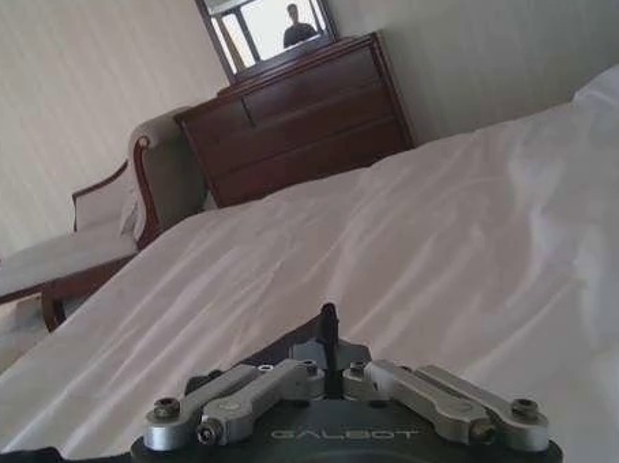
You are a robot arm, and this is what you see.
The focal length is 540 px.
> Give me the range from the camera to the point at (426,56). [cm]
about 304 centimeters
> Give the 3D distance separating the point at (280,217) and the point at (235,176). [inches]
about 76 inches
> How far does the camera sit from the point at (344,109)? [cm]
about 273 centimeters
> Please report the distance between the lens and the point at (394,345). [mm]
about 544 millimeters
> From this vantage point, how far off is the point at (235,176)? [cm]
about 298 centimeters
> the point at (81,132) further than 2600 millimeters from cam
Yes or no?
yes
